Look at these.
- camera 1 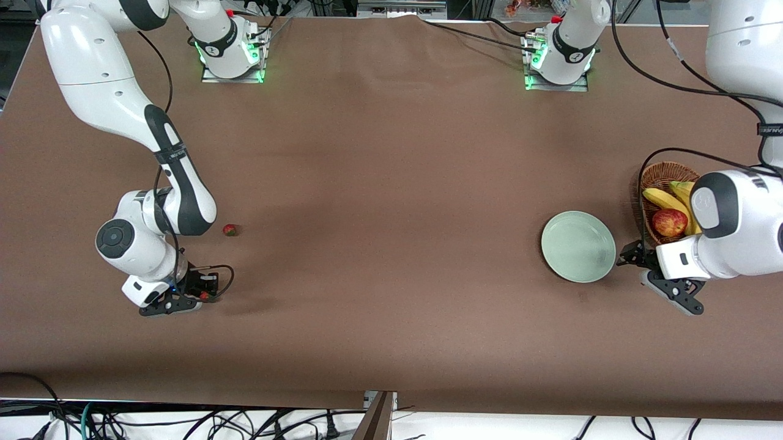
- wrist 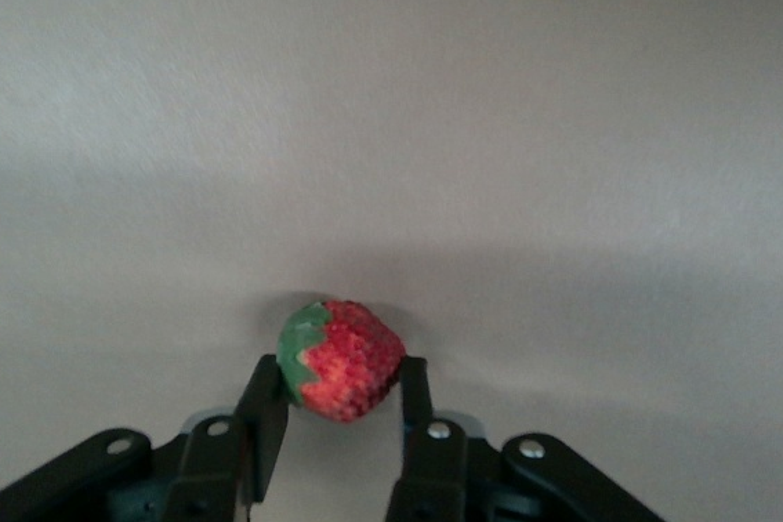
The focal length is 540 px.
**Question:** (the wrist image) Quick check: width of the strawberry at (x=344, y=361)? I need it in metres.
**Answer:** 0.035 m.

